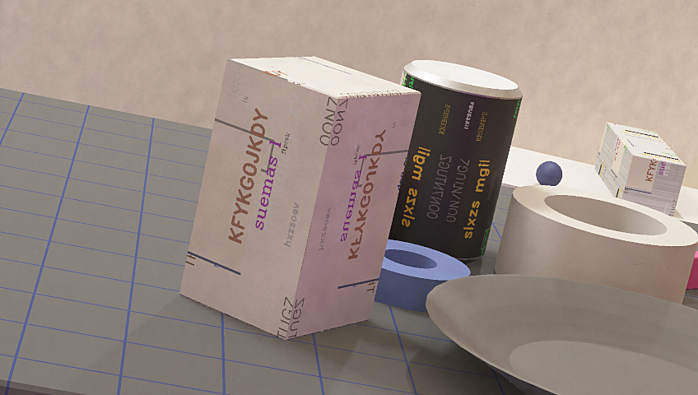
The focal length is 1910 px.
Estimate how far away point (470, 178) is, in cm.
114.0
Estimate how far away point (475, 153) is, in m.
1.14
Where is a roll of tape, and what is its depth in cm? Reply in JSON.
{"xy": [594, 248], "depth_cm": 110.2}
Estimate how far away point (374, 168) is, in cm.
96.4
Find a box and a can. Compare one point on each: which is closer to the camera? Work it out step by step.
Box: pixel (298, 194), depth ≈ 93.4 cm
Can: pixel (454, 157), depth ≈ 113.4 cm
Compare the depths: 93.4 < 113.4
Closer to the camera: box
